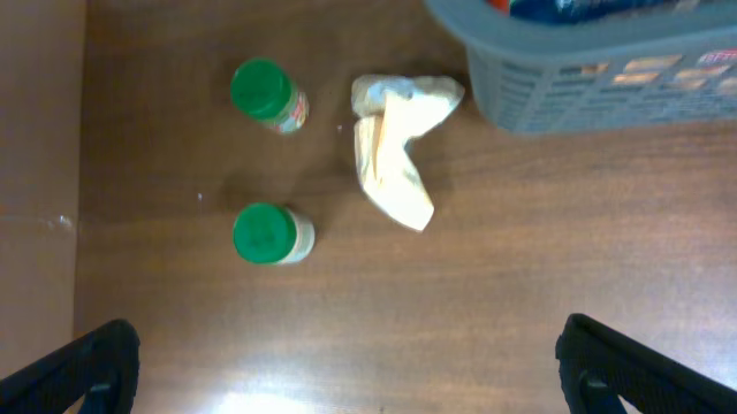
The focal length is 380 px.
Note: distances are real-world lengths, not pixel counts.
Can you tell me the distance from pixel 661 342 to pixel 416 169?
30.9 centimetres

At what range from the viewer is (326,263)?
46.4 centimetres

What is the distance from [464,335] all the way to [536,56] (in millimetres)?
322

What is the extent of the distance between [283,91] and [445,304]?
0.301m

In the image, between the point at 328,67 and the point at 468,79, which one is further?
the point at 328,67

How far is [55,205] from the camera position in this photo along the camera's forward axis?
0.538 meters

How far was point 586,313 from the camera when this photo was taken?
15.33 inches

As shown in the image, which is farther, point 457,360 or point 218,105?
point 218,105

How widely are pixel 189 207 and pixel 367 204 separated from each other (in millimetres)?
259

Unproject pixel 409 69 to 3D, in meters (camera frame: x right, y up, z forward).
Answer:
(0.049, 0.174, 0.469)

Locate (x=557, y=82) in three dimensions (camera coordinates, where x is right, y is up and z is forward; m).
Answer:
(0.120, 0.080, 0.237)

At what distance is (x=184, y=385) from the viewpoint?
1.610 ft

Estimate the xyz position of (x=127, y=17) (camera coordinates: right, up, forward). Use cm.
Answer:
(-39.2, 30.7, 59.6)

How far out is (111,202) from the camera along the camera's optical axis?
21.94 inches

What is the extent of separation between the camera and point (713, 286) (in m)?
0.366

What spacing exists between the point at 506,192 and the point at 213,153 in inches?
15.42

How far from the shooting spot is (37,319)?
19.76 inches

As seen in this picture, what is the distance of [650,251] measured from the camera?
382 millimetres

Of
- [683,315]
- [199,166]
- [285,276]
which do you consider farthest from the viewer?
[199,166]

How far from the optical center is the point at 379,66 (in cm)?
48.0

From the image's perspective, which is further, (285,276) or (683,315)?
(285,276)

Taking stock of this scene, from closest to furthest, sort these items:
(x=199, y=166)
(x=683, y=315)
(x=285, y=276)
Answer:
(x=683, y=315)
(x=285, y=276)
(x=199, y=166)

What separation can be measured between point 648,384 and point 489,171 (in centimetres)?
38.1
